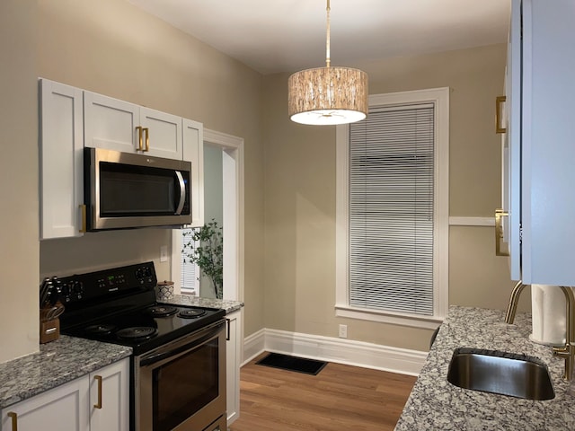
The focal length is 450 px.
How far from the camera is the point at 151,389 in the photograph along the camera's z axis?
2082mm

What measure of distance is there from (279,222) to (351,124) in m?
1.18

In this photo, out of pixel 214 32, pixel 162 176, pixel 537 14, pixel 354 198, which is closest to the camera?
pixel 537 14

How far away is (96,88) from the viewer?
263 centimetres

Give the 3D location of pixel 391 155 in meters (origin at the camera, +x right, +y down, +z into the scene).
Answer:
(0.93, -0.54, 4.01)

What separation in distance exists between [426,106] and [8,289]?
3.34 meters

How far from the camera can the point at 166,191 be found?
2.59 m

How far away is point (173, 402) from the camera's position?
2230mm

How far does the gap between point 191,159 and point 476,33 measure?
2.35 m

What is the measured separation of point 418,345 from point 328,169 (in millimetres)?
1786

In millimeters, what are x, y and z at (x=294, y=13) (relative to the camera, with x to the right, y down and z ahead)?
(46, -1376, 3027)

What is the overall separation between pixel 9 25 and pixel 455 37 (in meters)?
3.01

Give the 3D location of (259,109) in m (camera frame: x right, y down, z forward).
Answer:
(-0.28, -1.06, 4.44)

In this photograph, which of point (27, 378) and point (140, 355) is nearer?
point (27, 378)

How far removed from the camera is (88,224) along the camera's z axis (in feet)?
6.98

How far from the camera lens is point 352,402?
338cm

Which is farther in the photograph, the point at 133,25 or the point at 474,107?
the point at 474,107

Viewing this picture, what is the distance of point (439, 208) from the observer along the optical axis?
149 inches

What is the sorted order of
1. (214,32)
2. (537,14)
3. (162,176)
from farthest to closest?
(214,32) > (162,176) > (537,14)

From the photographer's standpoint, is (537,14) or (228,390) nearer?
(537,14)

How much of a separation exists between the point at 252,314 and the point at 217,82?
2.19 m

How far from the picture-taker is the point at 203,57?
11.8ft

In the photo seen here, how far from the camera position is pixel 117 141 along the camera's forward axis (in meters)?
2.32
